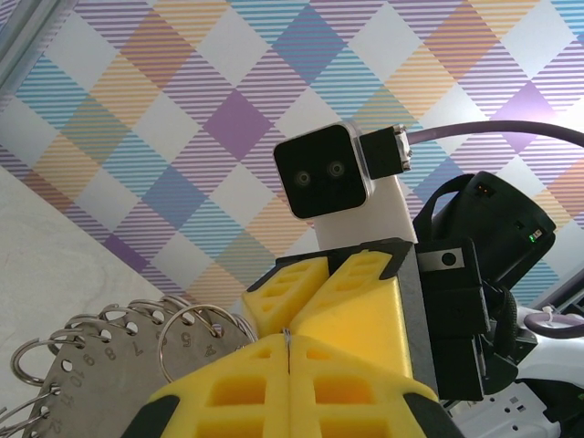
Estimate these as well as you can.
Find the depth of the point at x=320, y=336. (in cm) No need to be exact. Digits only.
10
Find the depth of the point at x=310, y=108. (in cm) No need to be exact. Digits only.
61
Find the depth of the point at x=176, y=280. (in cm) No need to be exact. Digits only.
70
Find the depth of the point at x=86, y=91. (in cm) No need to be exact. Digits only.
60
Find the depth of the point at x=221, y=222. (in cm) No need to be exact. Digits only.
67
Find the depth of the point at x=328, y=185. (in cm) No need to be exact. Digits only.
17
